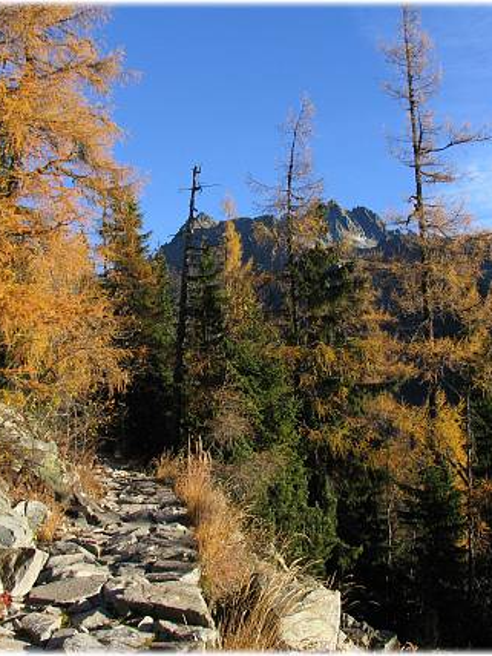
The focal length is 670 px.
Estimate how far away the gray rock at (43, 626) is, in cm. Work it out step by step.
Opposite edges: (18, 623), (62, 623)
Physical size ≈ 29.6 cm
Apparent size = 62 - 18 = 44 px
Distance from the camera = focal length × physical size / apparent size = 670 × 29.6 / 44 = 450.7 cm
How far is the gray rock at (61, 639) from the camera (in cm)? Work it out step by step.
Opposite edges: (45, 648), (78, 631)
Physical size ≈ 23.3 cm
Apparent size = √((78 - 45)² + (648 - 631)²) = 37 px
Distance from the camera = focal length × physical size / apparent size = 670 × 23.3 / 37 = 421.9 cm
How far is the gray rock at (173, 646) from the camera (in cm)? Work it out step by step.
Opposite edges: (149, 647), (204, 647)
Physical size ≈ 35.0 cm
Apparent size = 204 - 149 = 55 px
Distance from the camera = focal length × physical size / apparent size = 670 × 35.0 / 55 = 426.4 cm
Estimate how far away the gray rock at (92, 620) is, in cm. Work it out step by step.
Opposite edges: (73, 626), (110, 617)
Physical size ≈ 26.5 cm
Apparent size = √((110 - 73)² + (626 - 617)²) = 38 px
Distance from the camera = focal length × physical size / apparent size = 670 × 26.5 / 38 = 467.2 cm
